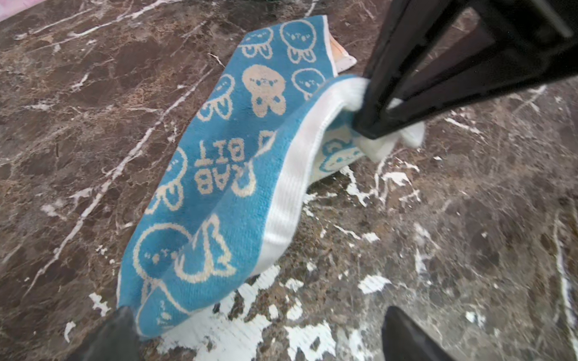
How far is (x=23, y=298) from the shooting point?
21.0 cm

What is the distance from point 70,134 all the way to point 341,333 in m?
0.313

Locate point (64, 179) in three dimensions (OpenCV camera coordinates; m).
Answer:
(-0.218, -0.001, 0.255)

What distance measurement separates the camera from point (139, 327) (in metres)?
0.195

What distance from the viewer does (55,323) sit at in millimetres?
207

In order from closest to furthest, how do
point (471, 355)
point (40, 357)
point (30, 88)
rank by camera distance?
point (40, 357), point (471, 355), point (30, 88)

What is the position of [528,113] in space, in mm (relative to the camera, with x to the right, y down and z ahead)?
(290, -79, 386)

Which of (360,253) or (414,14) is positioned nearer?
(414,14)

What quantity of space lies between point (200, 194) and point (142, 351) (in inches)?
4.72

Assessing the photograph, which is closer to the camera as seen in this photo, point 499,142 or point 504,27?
point 504,27

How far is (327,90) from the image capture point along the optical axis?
125 mm

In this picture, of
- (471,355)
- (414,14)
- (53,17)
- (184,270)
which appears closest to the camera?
(414,14)

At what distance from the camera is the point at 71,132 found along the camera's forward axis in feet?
0.912

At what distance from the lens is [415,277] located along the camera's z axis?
0.886 ft

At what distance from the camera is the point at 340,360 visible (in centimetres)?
23.1

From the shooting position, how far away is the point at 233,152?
279 millimetres

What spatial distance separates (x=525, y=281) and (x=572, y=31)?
0.260m

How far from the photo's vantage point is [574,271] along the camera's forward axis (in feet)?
0.976

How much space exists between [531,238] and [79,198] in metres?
0.428

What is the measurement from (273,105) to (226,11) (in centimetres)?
19.9

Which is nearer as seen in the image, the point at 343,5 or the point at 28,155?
the point at 28,155

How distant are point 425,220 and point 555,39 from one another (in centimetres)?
21.7

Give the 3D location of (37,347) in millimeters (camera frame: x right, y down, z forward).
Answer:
(-184, 114, 199)
